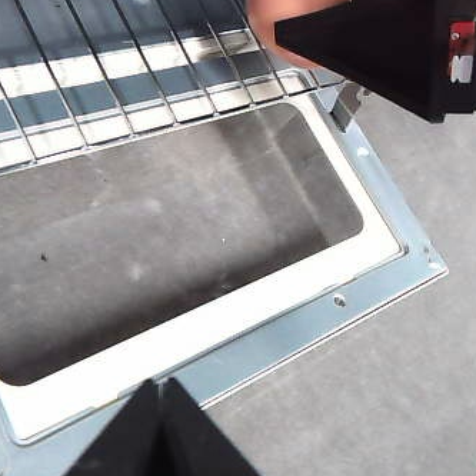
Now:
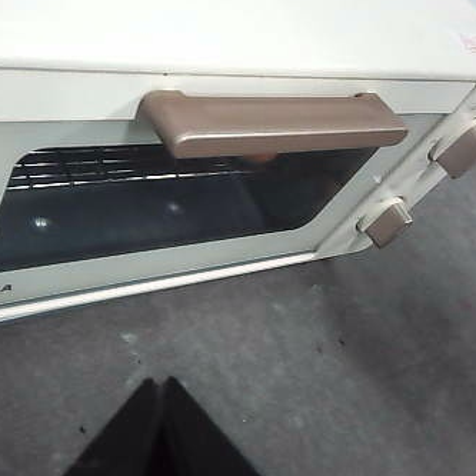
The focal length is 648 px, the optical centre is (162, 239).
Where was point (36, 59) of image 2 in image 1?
out of view
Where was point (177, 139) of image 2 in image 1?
out of view
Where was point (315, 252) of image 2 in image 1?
hidden
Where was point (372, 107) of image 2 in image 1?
out of view
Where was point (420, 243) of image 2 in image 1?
hidden
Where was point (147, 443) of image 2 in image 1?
on the gripper
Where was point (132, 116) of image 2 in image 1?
out of view
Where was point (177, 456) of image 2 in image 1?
on the gripper
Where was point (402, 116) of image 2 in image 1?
out of view
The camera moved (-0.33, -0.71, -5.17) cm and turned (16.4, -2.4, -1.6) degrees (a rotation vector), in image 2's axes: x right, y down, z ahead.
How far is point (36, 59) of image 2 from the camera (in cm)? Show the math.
Match in image 1: out of view, so can't triangulate
Estimated depth ≈ 21.0 cm
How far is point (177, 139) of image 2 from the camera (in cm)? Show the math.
Match in image 1: out of view, so can't triangulate
Estimated depth ≈ 23.4 cm
